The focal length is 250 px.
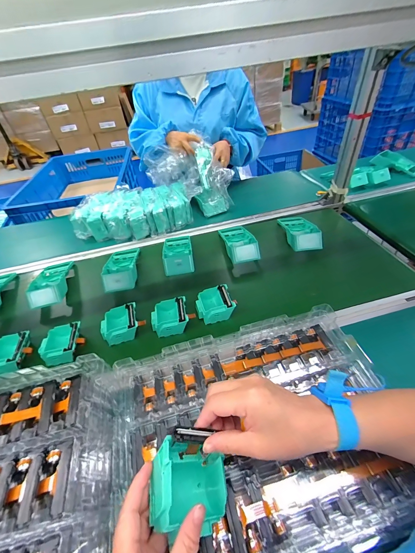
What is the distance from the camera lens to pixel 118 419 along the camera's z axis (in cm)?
35.3

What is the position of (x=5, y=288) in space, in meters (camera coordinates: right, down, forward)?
(-0.573, 0.035, 0.704)

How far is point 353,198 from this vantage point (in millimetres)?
969

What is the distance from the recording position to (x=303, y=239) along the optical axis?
0.703 m

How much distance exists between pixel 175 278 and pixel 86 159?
4.637 feet

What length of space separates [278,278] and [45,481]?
571 millimetres

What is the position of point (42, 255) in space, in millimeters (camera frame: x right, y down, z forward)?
(-738, -93, 1113)

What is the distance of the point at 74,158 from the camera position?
1.629 metres

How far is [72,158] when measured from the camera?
1.631 m

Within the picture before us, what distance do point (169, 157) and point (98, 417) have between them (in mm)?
829

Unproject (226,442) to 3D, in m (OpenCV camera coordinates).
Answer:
(0.018, 0.164, 0.244)

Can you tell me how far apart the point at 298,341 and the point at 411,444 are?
0.200m

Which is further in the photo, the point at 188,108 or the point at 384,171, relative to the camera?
the point at 384,171

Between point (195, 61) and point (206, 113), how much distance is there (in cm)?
81.0

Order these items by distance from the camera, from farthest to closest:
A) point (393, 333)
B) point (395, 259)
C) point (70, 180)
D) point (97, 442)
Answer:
point (70, 180) > point (395, 259) > point (393, 333) > point (97, 442)

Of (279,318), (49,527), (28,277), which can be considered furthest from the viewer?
(28,277)

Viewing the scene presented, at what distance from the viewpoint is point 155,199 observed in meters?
0.855

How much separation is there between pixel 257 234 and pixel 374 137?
2.076 meters

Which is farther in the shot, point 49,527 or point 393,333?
point 393,333

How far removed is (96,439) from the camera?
1.041 feet

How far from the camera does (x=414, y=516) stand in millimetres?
265

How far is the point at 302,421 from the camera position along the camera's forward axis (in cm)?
23.7

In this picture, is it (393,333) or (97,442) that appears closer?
(97,442)
